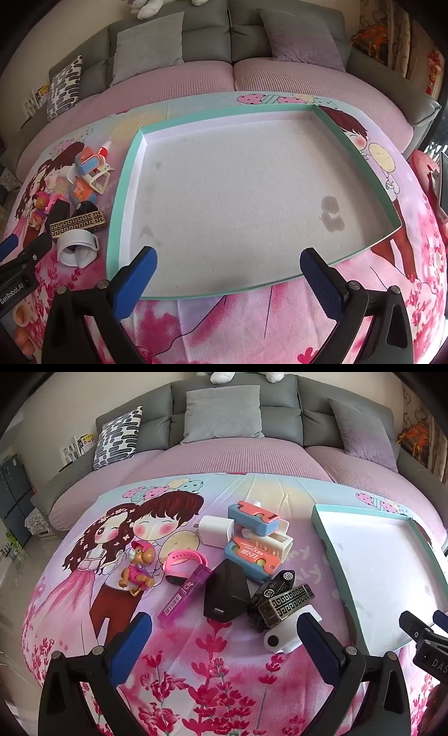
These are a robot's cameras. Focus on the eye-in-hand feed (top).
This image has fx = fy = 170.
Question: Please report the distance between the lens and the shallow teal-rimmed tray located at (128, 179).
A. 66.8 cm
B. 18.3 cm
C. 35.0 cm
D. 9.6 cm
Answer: B

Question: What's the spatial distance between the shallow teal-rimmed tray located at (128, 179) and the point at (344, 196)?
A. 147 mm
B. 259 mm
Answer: B

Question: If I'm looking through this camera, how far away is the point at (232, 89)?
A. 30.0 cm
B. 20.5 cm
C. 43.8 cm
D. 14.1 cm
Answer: C

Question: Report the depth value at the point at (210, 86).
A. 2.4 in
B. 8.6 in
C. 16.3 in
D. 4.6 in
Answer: C

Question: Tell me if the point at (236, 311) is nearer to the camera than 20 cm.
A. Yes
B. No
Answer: A

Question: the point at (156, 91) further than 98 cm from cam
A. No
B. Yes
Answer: A

